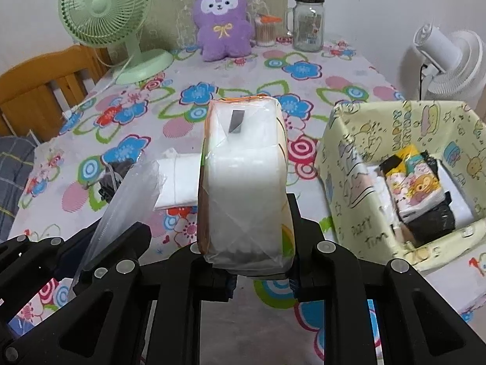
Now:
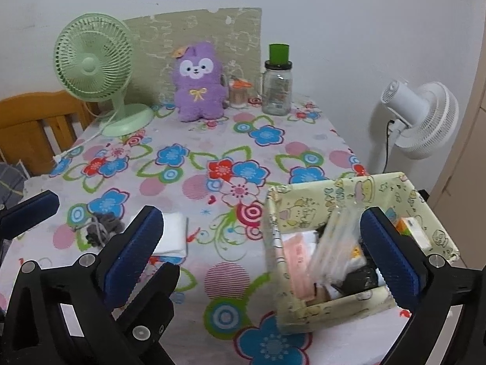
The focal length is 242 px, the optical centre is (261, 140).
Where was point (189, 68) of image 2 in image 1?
[211, 5]
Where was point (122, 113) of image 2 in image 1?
[138, 59]
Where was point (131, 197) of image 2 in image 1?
[153, 141]
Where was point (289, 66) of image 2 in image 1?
[321, 0]
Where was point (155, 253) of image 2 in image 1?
[187, 202]
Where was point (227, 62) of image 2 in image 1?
[252, 0]
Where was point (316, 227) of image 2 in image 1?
[379, 162]
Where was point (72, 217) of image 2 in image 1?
[83, 173]
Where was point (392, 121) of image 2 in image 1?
[426, 66]
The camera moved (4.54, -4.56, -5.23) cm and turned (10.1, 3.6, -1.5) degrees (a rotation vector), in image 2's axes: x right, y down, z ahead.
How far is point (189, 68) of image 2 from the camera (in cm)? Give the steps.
Same point in image 1: (211, 5)
Lens distortion: too large to triangulate
Depth by eye ≈ 60.7 cm
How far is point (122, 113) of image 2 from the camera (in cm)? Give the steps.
Same point in image 1: (138, 59)
Lens distortion: too large to triangulate
Depth by eye ≈ 59.4 cm
